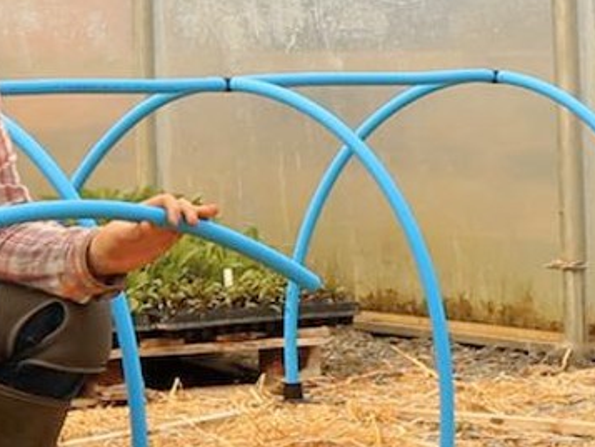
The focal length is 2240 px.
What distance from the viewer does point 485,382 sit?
24.4 feet

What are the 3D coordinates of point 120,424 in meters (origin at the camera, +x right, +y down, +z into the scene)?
(-0.51, 0.58, 6.50)

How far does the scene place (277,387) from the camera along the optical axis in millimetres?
7248

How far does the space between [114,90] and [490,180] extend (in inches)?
114

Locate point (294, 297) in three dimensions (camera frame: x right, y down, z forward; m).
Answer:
(-0.01, 0.23, 6.86)

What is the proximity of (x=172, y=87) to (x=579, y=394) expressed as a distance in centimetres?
223

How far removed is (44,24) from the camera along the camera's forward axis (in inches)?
372

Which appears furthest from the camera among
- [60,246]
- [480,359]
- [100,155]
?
[480,359]

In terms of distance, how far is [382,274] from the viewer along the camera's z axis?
8.61 meters

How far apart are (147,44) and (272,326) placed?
2.19 m

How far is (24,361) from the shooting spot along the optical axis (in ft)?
12.4

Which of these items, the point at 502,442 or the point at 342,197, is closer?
the point at 502,442

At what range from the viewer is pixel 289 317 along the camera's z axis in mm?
6860

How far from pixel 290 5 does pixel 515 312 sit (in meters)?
1.58

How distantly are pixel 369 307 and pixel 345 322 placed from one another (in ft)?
3.50

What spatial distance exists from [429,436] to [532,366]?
1439mm

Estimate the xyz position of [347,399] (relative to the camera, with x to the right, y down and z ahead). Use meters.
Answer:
(0.16, 0.56, 7.10)

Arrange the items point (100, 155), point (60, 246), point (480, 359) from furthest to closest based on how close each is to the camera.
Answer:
point (480, 359) → point (100, 155) → point (60, 246)

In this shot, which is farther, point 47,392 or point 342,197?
point 342,197

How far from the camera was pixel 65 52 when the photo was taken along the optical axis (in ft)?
31.0

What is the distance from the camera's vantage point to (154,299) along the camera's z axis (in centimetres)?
718

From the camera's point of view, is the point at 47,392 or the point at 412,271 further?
the point at 412,271

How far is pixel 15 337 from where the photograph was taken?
3.79m
